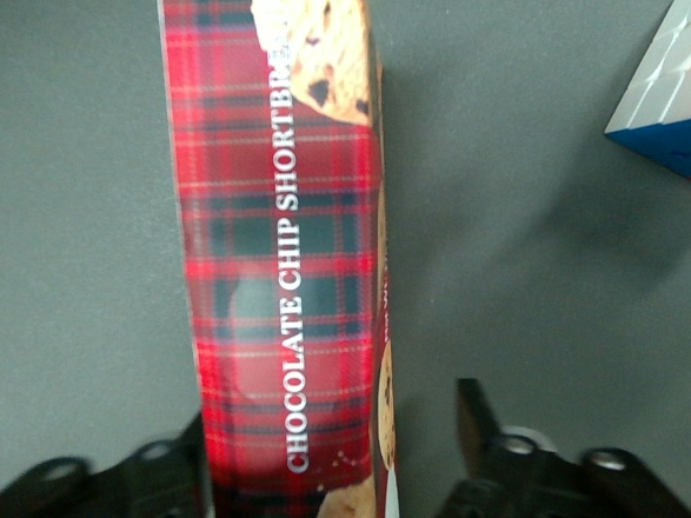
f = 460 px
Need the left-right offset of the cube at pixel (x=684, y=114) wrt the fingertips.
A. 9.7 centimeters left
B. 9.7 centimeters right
B

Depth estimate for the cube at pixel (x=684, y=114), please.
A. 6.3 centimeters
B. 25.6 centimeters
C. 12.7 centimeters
C

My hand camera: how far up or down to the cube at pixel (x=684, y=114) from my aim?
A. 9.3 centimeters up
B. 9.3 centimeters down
A

